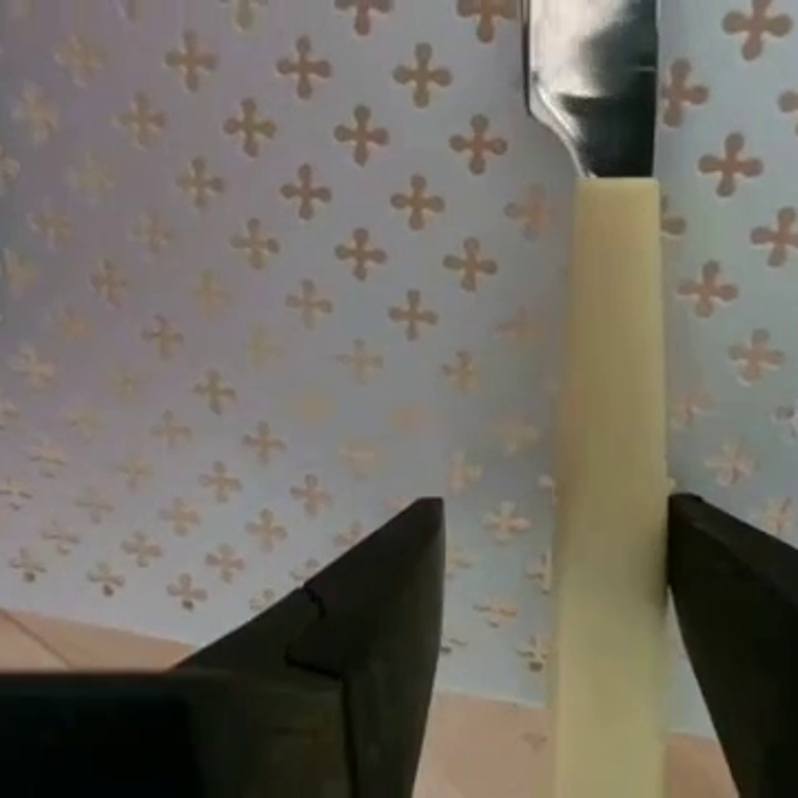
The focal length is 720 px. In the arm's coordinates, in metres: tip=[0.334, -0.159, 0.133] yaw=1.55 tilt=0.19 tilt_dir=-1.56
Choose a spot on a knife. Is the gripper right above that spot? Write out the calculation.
Knife: pixel (608, 475)
Going straight down, the gripper lands at: (553, 523)
Error right in the picture: about 0.008 m
Error up in the picture: about 0.013 m
Picture right, in the arm's axes = (cos(yaw), sin(yaw)) = (cos(1.55), sin(1.55)) = (0.021, 1.000)
Picture up, in the arm's axes = (-sin(yaw), cos(yaw)) = (-1.000, 0.021)
Move = error right * picture right + error up * picture up = 0.008 * (0.021, 1.000) + 0.013 * (-1.000, 0.021) = (-0.013, 0.008) m
Target = tip + move = (0.334, -0.159) + (-0.013, 0.008) = (0.321, -0.151) m
Length of the move = sqrt((-0.013)^2 + 0.008^2) = 0.015 m
Lined up (within 0.02 m)? 0.015 < 0.02, so yes
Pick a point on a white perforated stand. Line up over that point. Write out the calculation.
White perforated stand: pixel (218, 333)
Going straight down, the gripper lands at: (553, 523)
Error right in the picture: about -0.053 m
Error up in the picture: about 0.027 m
Picture right, in the arm's axes = (cos(yaw), sin(yaw)) = (cos(1.55), sin(1.55)) = (0.021, 1.000)
Picture up, in the arm's axes = (-sin(yaw), cos(yaw)) = (-1.000, 0.021)
Move = error right * picture right + error up * picture up = -0.053 * (0.021, 1.000) + 0.027 * (-1.000, 0.021) = (-0.028, -0.052) m
Target = tip + move = (0.334, -0.159) + (-0.028, -0.052) = (0.306, -0.211) m
Length of the move = sqrt((-0.028)^2 + (-0.052)^2) = 0.059 m
Lined up already (within 0.02 m)? 0.059 >= 0.02, so no
